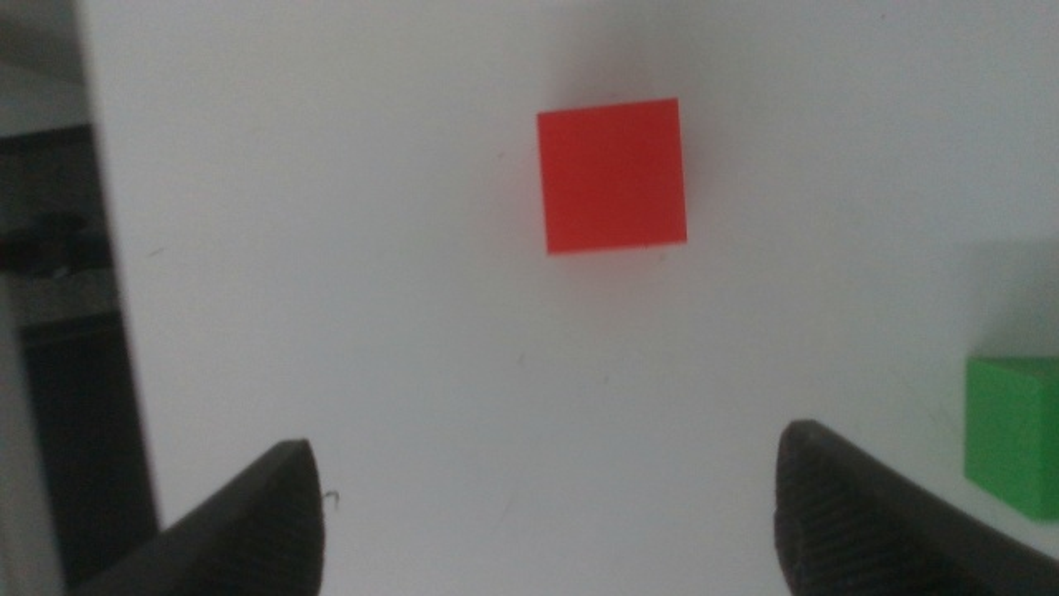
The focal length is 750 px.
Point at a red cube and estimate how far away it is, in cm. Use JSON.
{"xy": [613, 164], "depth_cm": 24.6}
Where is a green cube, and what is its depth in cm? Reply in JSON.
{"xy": [1013, 383], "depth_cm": 27.4}
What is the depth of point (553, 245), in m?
0.26
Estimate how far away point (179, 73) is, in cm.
31.4
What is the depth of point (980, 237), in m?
0.30
